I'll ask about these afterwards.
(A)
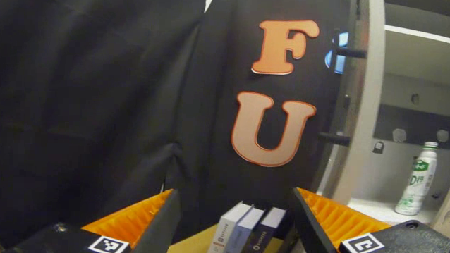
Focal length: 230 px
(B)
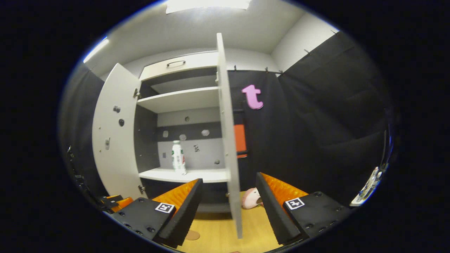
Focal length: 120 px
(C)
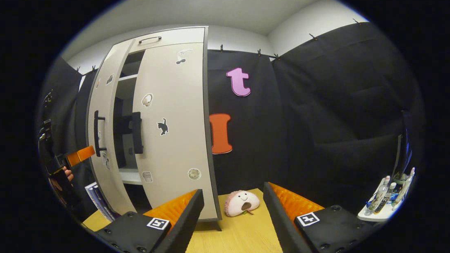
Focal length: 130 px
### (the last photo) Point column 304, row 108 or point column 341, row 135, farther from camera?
The farther one is point column 304, row 108.

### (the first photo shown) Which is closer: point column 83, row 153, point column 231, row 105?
Point column 83, row 153, it seems.

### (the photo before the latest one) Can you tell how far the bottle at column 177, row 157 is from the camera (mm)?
Close to 534 mm.

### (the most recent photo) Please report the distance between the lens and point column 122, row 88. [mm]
I'd say 463 mm.

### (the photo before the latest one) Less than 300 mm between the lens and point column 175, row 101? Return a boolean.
false

